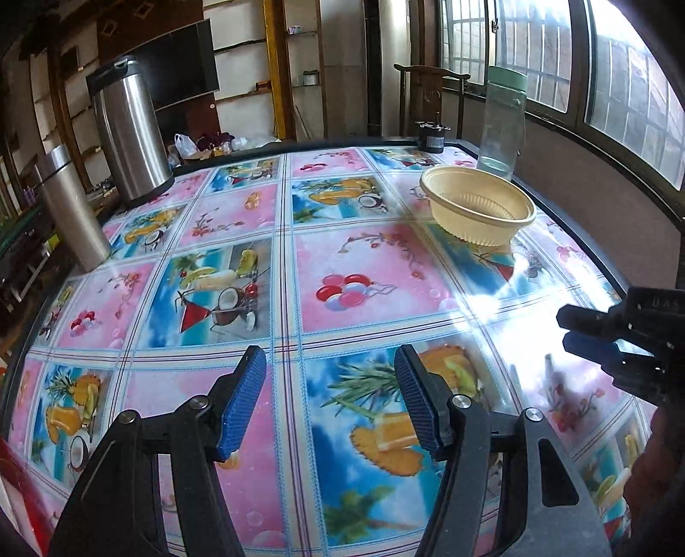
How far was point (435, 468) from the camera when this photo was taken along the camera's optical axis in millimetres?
112

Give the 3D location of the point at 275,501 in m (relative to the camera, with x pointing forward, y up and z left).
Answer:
(0.103, -0.119, 0.029)

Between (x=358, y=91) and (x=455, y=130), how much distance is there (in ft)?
2.849

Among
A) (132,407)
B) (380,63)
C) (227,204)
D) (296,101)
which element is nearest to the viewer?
(132,407)

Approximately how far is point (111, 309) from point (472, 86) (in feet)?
6.069

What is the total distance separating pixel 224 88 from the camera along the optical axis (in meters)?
1.593

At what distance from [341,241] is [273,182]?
0.187 meters

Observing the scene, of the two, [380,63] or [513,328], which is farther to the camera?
[380,63]

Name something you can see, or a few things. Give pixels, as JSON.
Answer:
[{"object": "ribbed cream plastic bowl", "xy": [478, 210]}]

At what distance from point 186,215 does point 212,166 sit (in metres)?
0.212

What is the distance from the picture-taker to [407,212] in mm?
293

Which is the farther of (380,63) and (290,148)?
(380,63)

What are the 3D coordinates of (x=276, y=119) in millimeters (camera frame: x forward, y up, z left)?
(1837, 1312, 430)

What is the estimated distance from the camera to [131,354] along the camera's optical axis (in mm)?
170

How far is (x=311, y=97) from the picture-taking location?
1.720m

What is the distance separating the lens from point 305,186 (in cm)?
35.4

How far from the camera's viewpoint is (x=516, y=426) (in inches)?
2.36

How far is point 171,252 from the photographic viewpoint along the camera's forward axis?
268 mm
